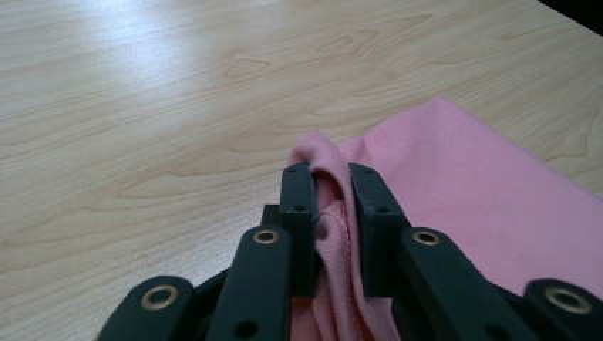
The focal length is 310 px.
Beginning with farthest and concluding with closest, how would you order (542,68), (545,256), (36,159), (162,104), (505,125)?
(542,68) > (505,125) > (162,104) > (36,159) > (545,256)

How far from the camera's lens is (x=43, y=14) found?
19.1cm

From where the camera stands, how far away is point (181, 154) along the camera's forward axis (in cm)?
14.8

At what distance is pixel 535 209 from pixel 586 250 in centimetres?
1.8

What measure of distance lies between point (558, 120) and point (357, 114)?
14.7cm

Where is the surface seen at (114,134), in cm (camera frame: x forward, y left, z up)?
(14.9, 9.0, 1.7)

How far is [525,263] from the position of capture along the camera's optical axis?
3.76 inches

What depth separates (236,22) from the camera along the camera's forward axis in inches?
8.62

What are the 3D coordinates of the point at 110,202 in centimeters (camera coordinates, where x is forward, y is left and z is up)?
(12.9, 8.0, -1.4)

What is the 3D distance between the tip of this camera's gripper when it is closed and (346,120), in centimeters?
7.7

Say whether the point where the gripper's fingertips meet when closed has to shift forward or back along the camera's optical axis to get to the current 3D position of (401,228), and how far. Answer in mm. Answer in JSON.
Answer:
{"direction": "back", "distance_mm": 49}

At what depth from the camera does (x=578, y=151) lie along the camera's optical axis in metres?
0.195

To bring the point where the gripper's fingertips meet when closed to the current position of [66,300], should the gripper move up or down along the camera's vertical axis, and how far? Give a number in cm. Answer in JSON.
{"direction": "down", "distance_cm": 3.9}

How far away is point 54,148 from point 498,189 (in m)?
0.190

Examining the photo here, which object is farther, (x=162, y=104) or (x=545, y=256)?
(x=162, y=104)

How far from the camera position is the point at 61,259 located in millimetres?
113

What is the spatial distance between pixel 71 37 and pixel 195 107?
95 mm

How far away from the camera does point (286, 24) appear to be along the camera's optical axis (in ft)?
0.745

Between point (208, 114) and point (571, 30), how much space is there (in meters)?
0.354

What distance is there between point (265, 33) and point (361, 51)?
0.231 feet

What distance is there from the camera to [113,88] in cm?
16.5

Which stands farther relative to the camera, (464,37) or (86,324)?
(464,37)

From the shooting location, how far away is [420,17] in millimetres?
266

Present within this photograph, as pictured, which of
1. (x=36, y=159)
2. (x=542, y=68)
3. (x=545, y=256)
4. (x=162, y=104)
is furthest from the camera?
(x=542, y=68)

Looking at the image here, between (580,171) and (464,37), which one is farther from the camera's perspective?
(464,37)

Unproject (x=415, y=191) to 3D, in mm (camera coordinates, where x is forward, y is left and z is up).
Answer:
(115, -43, -8)

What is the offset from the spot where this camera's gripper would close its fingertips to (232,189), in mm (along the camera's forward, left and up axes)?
(29, 42, -2)
